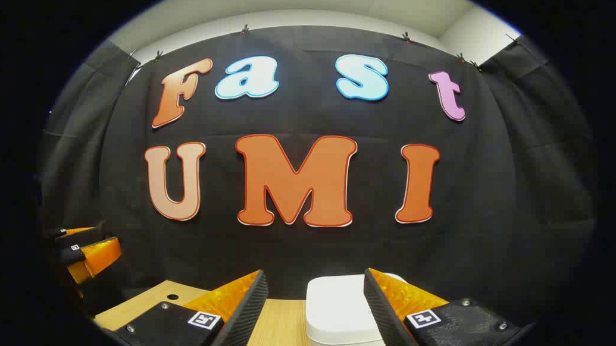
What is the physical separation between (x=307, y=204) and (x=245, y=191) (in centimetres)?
15.7

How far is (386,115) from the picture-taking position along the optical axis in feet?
1.630

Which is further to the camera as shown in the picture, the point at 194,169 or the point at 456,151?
the point at 456,151

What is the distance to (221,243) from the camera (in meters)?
0.458

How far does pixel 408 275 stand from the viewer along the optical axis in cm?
49.5

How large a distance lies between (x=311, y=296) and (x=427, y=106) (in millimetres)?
683

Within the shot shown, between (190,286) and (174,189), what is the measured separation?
39.9 cm

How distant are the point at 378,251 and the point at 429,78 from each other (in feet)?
2.367

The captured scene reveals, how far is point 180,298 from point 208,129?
61.6cm

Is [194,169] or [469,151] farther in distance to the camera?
[469,151]

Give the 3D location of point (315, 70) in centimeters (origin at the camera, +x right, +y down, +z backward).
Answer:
(2.0, -34.5, -48.6)

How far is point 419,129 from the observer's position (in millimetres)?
507

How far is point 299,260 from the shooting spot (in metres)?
0.468

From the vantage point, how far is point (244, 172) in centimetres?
45.0

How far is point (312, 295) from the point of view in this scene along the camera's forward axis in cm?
24.4

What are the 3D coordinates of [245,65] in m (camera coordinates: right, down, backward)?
(-0.189, -0.375, -0.469)

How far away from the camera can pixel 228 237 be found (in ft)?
1.500

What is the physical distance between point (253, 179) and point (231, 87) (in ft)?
1.013

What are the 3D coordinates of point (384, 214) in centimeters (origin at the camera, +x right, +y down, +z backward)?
(20.9, 12.7, -48.1)

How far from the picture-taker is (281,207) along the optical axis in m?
0.453
